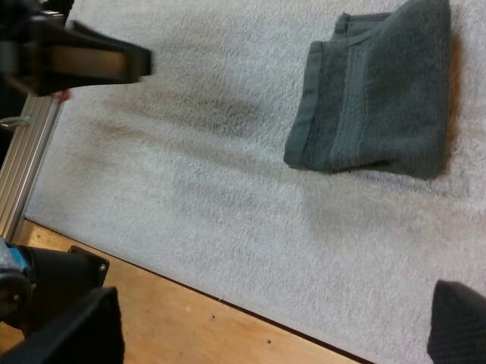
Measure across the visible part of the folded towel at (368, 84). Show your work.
Actual size: about 12.9 cm
Edge pixels: (304, 80), (449, 90)
Apparent size = sqrt((449 - 304)^2 + (90 - 80)^2) = 145 px
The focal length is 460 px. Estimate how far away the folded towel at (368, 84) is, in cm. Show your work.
Distance from the camera = focal length * actual size / apparent size = 460 * 12.9 / 145 = 40.9 cm
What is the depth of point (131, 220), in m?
0.584
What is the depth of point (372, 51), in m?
0.403
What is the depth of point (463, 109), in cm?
38.6
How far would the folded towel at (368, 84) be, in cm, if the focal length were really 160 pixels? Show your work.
Distance from the camera = focal length * actual size / apparent size = 160 * 12.9 / 145 = 14.2 cm
